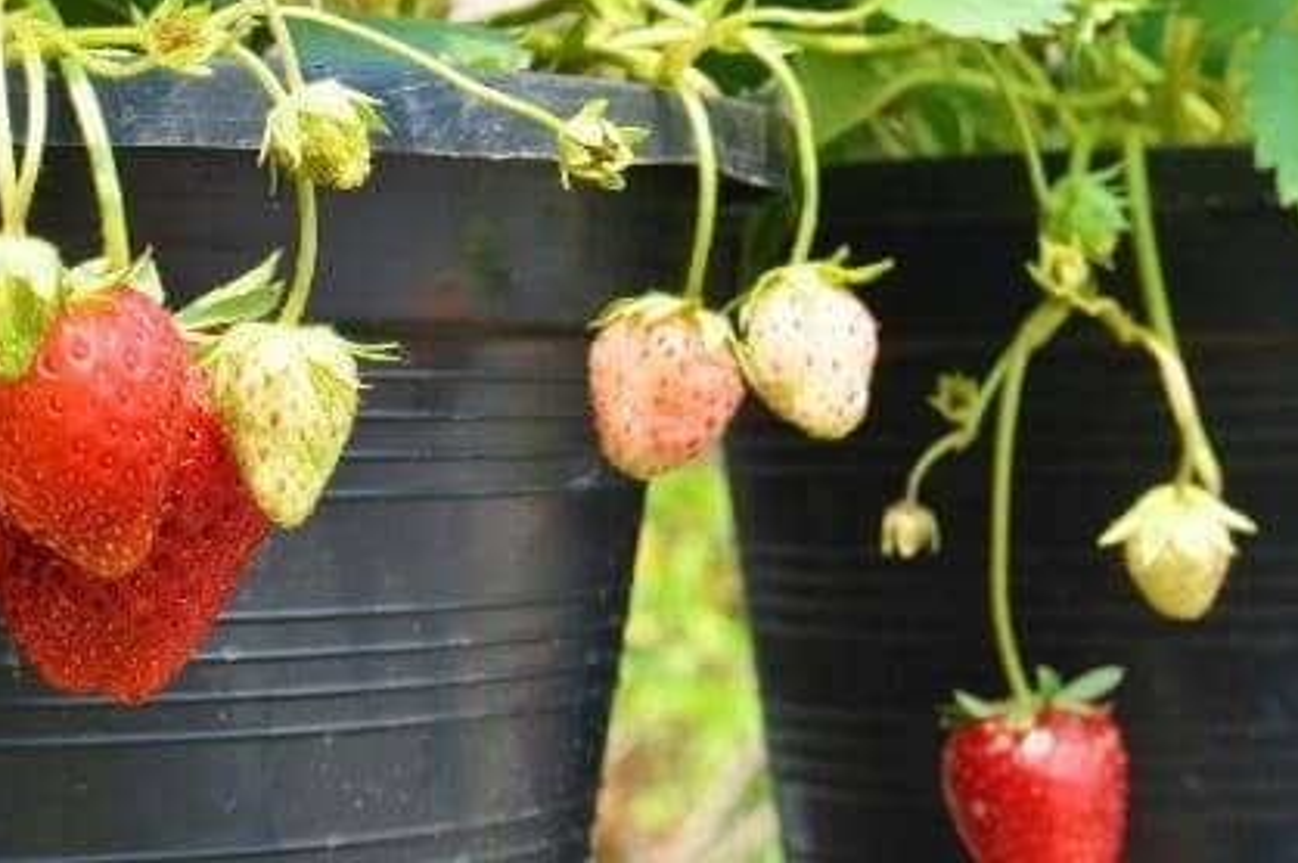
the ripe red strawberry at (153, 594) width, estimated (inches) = 1.3
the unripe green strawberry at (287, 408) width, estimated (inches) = 0.7
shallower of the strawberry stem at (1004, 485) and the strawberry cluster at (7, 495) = strawberry cluster
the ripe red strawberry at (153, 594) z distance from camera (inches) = 24.8
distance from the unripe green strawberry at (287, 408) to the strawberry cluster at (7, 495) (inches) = 1.4
